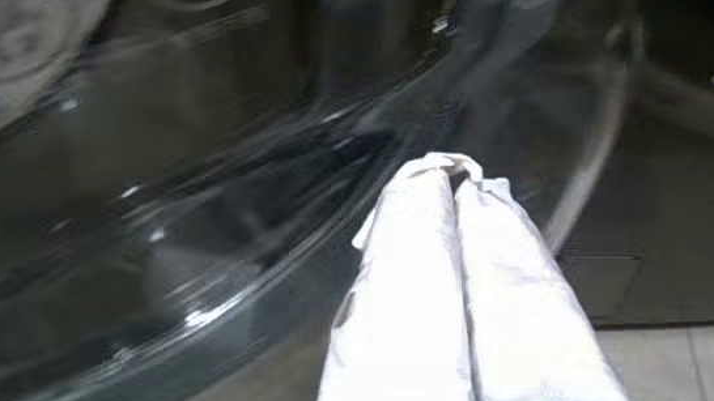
**Question:** I want to know how far the surface at (x=641, y=207) is from the camera. (Unit: millimetres) Return JSON.
**Answer:** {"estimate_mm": 699}

**Question:** I want to know how far the surface at (x=658, y=318) is from the camera. (Unit: millimetres) Return JSON.
**Answer:** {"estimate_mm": 854}

**Question:** I want to know how far the surface at (x=650, y=80) is from the camera. (Unit: millimetres) Return JSON.
**Answer:** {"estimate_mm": 599}

**Question:** I want to know how far the surface at (x=685, y=174) is from the camera. (Unit: millimetres) Return JSON.
**Answer:** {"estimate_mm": 663}

**Question:** I want to know how far the surface at (x=684, y=323) is from the camera. (Unit: millimetres) Return JSON.
**Answer:** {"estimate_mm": 862}

**Question:** I want to know how far the surface at (x=708, y=22) is from the camera. (Unit: millimetres) Return JSON.
**Answer:** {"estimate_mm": 582}

